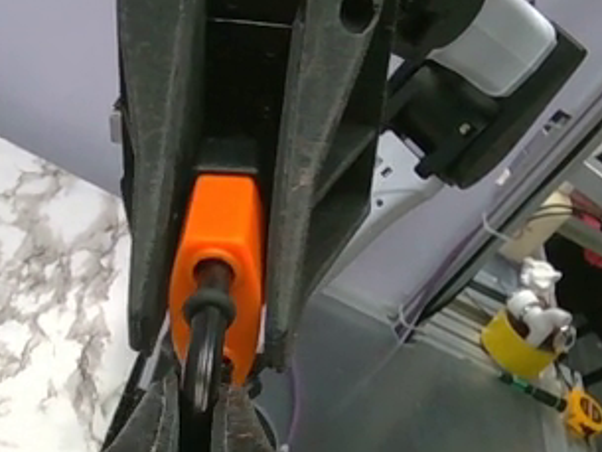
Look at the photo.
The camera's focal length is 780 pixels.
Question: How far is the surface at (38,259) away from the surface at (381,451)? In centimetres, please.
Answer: Looks like 41.1 cm.

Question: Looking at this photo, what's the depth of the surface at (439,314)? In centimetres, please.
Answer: Maybe 104.5 cm.

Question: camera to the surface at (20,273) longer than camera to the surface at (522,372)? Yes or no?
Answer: no

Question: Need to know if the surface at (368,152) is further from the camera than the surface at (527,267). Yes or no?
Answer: no

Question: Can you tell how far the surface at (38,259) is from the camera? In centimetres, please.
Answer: I'd say 76.5 cm.

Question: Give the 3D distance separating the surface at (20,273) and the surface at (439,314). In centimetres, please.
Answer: I get 55.6 cm.

